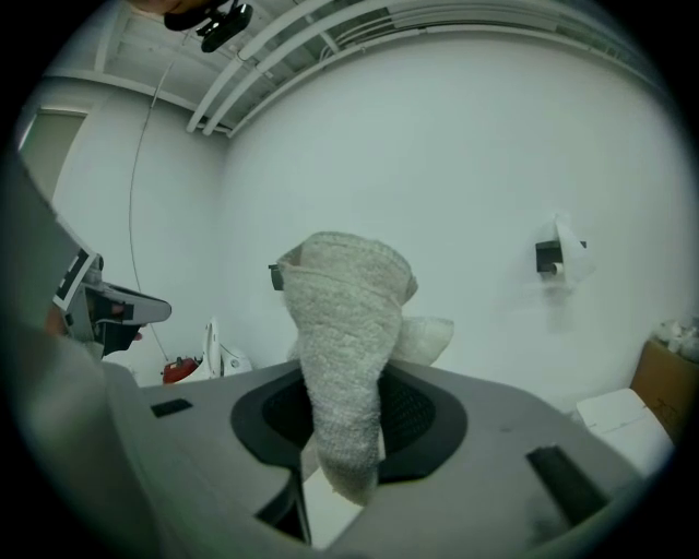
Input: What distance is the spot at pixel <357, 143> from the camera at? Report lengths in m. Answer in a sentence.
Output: From where the picture was taken, the spot at pixel <357, 143> is about 0.695 meters away.
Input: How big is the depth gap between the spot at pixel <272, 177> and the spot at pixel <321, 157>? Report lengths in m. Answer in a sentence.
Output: Along the optical axis, the spot at pixel <272, 177> is offset behind the spot at pixel <321, 157> by 0.192 meters.
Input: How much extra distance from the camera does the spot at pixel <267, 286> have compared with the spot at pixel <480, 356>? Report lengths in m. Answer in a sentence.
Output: The additional distance from the camera to the spot at pixel <267, 286>, beyond the spot at pixel <480, 356>, is 0.532 meters.
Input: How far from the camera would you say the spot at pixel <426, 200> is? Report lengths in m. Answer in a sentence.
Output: The range from the camera to the spot at pixel <426, 200> is 0.578 meters.
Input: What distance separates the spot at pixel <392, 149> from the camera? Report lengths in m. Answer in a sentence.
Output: The estimated depth of the spot at pixel <392, 149> from the camera is 0.621 meters.
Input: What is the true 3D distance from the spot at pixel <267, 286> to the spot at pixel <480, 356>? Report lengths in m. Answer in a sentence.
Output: As the crow flies, the spot at pixel <267, 286> to the spot at pixel <480, 356> is 1.196 meters.
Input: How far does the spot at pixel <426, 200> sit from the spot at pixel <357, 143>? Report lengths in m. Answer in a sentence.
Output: A straight line from the spot at pixel <357, 143> to the spot at pixel <426, 200> would be 0.461 meters long.
